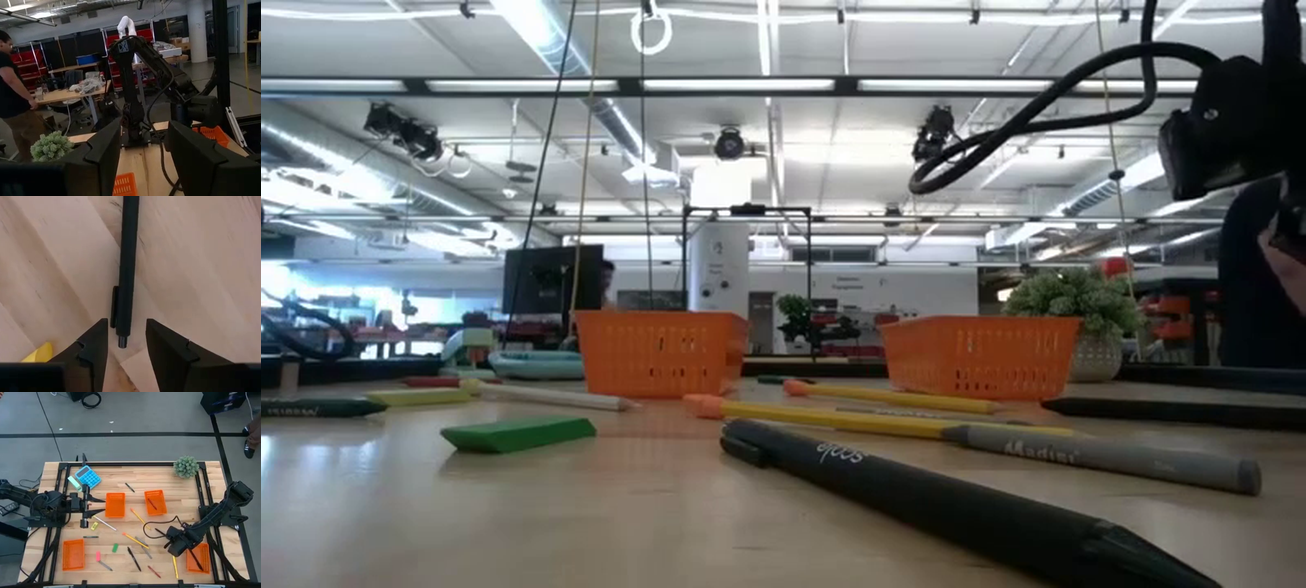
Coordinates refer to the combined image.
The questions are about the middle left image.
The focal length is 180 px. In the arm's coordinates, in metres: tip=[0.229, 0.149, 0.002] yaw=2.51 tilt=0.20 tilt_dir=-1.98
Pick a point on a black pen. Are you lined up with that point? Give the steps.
Black pen: pixel (126, 261)
Where the gripper would land: (129, 320)
Error right in the picture ≈ -0.003 m
Error up in the picture ≈ 0.039 m
Picture right, in the arm's axes = (cos(yaw), sin(yaw)) = (cos(2.51), sin(2.51)) = (-0.807, 0.590)
Picture up, in the arm's axes = (-sin(yaw), cos(yaw)) = (-0.590, -0.807)
Move = error right × picture right + error up × picture up = -0.003 × (-0.807, 0.590) + 0.039 × (-0.590, -0.807) = (-0.021, -0.033) m
New position = tip + move = (0.229, 0.149) + (-0.021, -0.033) = (0.208, 0.116) m
Distance to move = √((-0.021)² + (-0.033)²) = 0.039 m
Lined up (within 0.02 m)? 0.039 ≥ 0.02, so no
